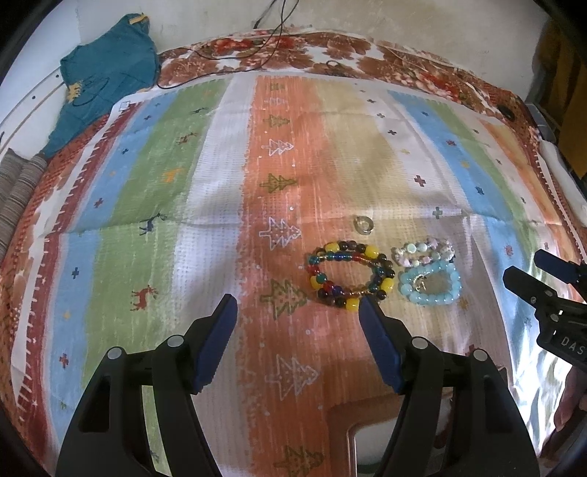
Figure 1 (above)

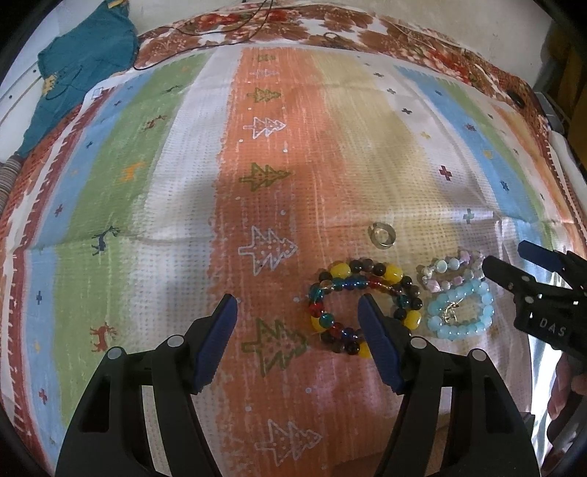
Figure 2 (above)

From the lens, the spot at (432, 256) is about 16 centimetres away.
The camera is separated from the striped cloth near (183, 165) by 18 centimetres.
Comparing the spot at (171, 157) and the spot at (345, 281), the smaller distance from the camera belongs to the spot at (345, 281).
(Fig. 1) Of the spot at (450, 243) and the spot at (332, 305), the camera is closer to the spot at (332, 305).
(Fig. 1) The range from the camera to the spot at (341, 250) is 21 centimetres.
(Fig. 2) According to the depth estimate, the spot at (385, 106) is 24 centimetres from the camera.
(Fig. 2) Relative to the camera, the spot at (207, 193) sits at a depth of 17 centimetres.
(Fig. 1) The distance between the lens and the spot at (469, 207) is 25 centimetres.
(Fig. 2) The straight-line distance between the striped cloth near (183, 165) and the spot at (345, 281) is 17 centimetres.
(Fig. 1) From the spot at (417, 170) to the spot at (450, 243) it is 11 centimetres.
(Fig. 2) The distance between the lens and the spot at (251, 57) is 28 centimetres.
